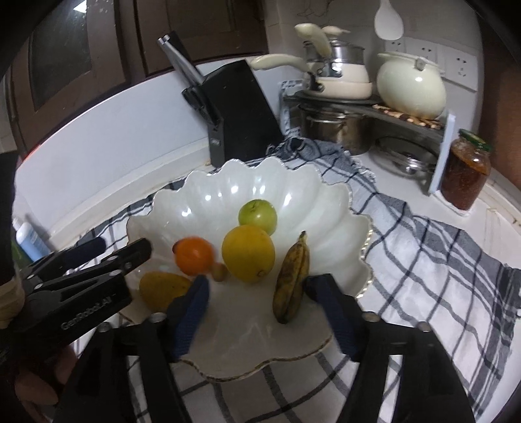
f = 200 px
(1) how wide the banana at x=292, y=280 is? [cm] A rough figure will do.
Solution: Something like 3 centimeters.
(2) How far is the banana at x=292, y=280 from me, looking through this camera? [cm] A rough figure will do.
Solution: It's 18 centimeters away.
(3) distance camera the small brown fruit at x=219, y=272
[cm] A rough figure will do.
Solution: 22 centimeters or so.
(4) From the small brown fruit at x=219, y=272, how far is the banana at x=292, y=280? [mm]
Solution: It comes to 87 millimeters.
